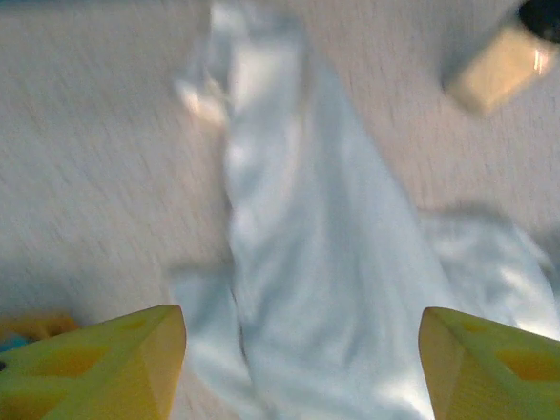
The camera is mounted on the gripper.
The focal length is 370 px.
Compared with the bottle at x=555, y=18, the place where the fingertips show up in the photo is lower.
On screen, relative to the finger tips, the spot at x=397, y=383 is lower.
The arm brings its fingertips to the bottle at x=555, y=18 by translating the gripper 15 cm right, 6 cm up and 17 cm forward.
